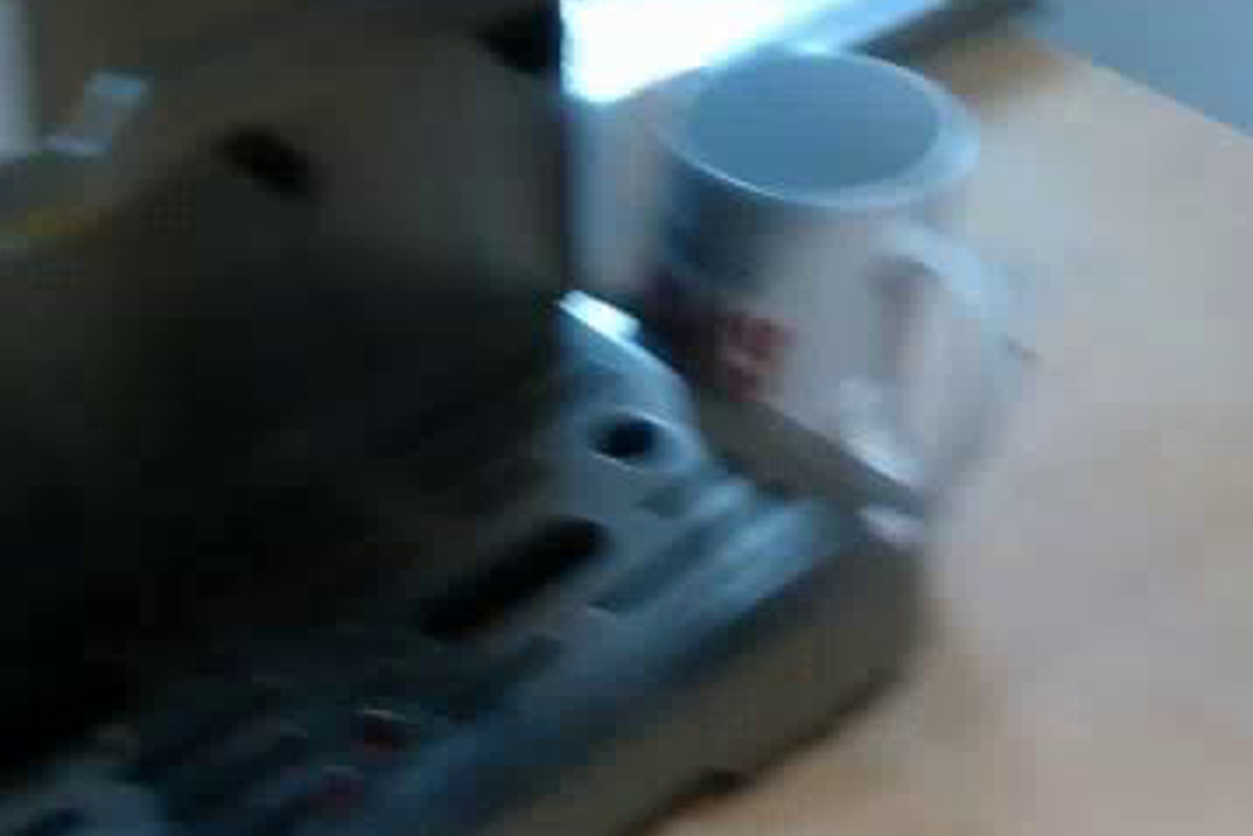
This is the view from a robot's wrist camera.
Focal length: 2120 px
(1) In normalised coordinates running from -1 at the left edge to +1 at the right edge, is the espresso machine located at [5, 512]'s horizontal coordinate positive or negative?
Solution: negative
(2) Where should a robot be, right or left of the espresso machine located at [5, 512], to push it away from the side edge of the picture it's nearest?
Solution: left
